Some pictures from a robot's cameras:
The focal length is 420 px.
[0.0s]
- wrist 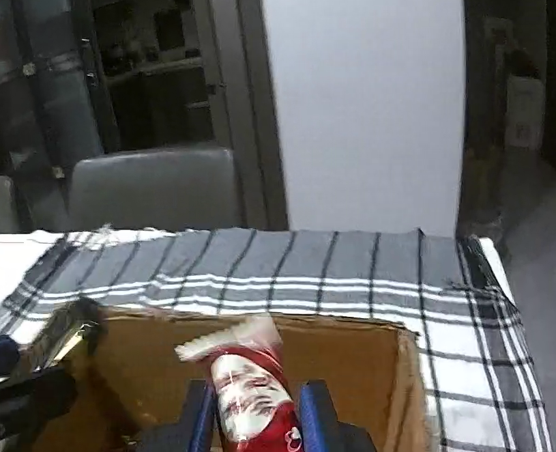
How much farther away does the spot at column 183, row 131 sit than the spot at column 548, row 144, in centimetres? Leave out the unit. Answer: 78
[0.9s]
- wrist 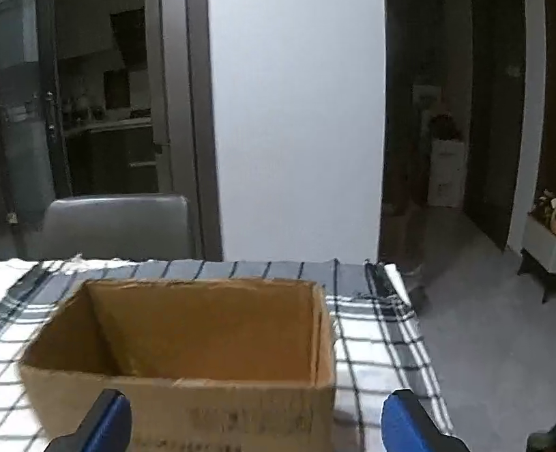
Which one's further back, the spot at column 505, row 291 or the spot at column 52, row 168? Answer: spot at column 505, row 291
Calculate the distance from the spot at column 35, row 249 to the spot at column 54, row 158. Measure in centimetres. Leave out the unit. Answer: 50
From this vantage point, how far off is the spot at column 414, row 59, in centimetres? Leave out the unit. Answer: 343
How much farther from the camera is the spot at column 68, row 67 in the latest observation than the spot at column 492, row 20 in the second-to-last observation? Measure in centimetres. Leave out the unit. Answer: 62
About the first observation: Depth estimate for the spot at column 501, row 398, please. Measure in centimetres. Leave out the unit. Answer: 32
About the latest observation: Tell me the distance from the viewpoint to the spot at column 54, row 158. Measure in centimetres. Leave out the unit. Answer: 162
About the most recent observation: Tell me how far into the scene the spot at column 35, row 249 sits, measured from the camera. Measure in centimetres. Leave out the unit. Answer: 181
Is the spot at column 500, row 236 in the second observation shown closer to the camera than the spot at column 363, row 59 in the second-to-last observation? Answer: No.
